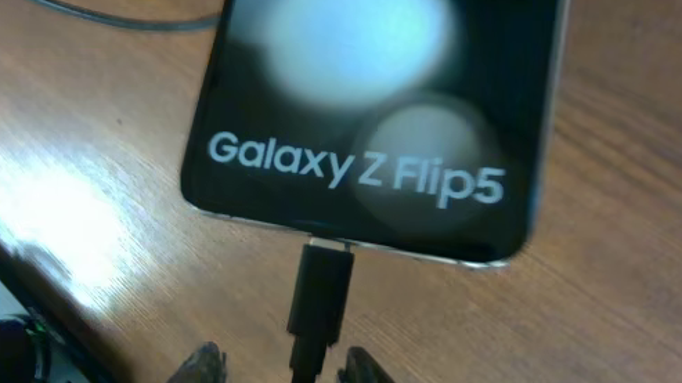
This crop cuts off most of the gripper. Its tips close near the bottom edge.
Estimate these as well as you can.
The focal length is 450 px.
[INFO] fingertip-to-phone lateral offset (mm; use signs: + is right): +17
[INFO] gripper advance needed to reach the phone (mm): 15
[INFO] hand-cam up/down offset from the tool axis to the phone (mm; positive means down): -48
